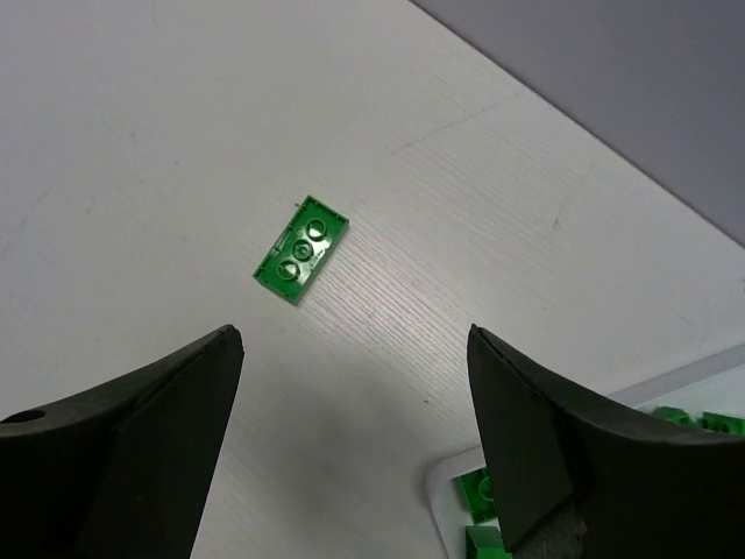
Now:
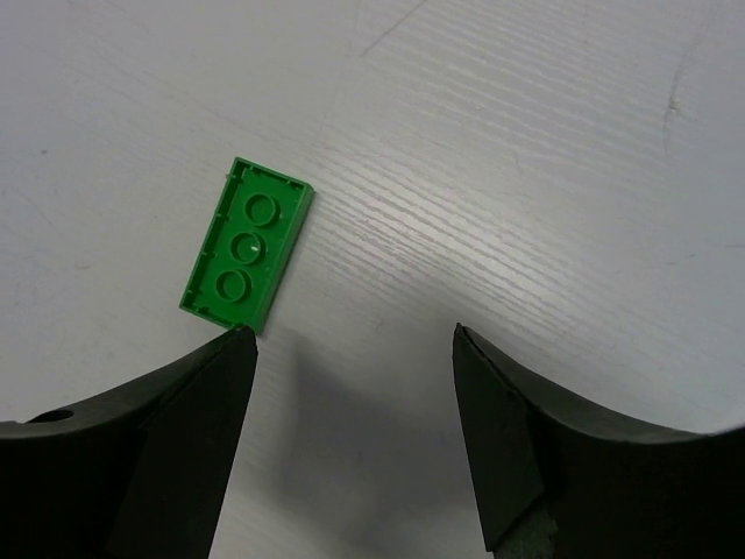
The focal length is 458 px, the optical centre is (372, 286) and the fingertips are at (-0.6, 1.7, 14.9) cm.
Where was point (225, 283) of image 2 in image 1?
[283, 268]
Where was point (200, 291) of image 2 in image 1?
[265, 270]
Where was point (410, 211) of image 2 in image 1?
[402, 249]
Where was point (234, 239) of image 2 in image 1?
[295, 242]
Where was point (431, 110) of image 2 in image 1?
[425, 193]
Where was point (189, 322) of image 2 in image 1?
[251, 288]
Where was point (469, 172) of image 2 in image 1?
[441, 234]
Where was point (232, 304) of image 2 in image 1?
[284, 281]
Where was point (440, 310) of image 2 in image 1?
[410, 311]
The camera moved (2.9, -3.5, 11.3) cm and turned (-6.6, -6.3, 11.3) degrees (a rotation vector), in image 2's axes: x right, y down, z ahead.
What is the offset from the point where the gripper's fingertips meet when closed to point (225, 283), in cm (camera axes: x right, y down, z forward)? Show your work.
Same point in image 1: (283, 268)
Lens distortion: small
With the camera's turn undone = (283, 268) rotated by (6.6, 6.3, -11.3) degrees = (327, 229)
Shift in x = 327 - 225 = 102 px
Pixels from centre = 327 - 372 = -45 px
Depth = (focal length · move right - pixels from centre · move ahead) / shift = (458 · 2.9 - (-45) · 11.3) / 102 = (1328.2 - (-508.5)) / 102 = 1836.7 / 102 = 18.0 cm
Right of the camera = (x - centre x) · depth / focal length = (225 - 372) · 18.0 / 458 = -5.8 cm
Down from the camera = (y - centre y) · depth / focal length = (283 - 286) · 18.0 / 458 = -0.1 cm
From the fingertips = (right, down, depth) - fingertips = (-5.8, -0.1, 18.0) - (-0.6, 1.7, 14.9) = (-5.2, -1.8, 3.1) cm
Between the fingers? no
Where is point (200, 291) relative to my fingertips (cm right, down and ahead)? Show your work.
Same point in image 1: (265, 270)
Lens distortion: small
With the camera's turn undone = (265, 270) rotated by (6.6, 6.3, -11.3) degrees = (310, 234)
Shift in x = 310 - 200 = 110 px
Pixels from centre = 310 - 372 = -62 px
Depth = (focal length · move right - pixels from centre · move ahead) / shift = (458 · 2.9 - (-62) · 11.3) / 110 = (1328.2 - (-700.6)) / 110 = 2028.8 / 110 = 18.4 cm
Right of the camera = (x - centre x) · depth / focal length = (200 - 372) · 18.4 / 458 = -6.9 cm
Down from the camera = (y - centre y) · depth / focal length = (291 - 286) · 18.4 / 458 = 0.2 cm
From the fingertips = (right, down, depth) - fingertips = (-6.9, 0.2, 18.4) - (-0.6, 1.7, 14.9) = (-6.3, -1.5, 3.5) cm
Between the fingers? no
